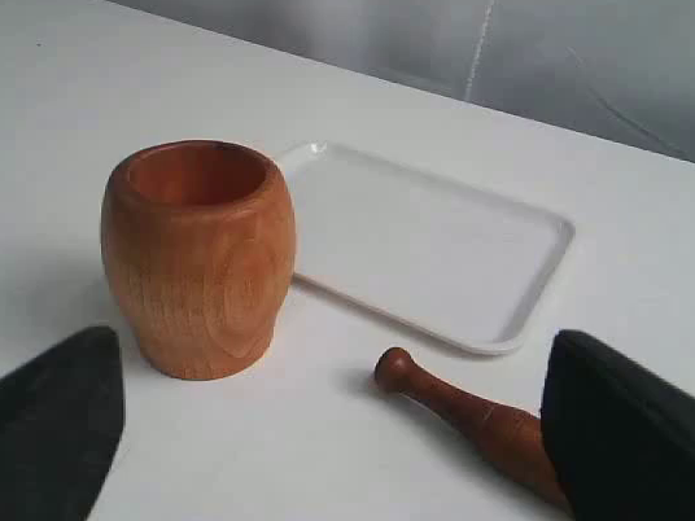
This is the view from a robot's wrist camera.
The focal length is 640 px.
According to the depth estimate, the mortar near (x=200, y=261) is 295 mm from the camera.
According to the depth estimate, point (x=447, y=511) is 308 mm from the camera.
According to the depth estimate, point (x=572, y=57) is 759 mm from the camera.
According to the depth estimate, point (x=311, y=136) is 617 mm from the camera.
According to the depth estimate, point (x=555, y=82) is 782 mm from the camera.
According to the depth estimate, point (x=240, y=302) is 317 mm from the camera.
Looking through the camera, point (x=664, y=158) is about 640 mm away.
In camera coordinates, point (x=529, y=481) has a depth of 313 mm.
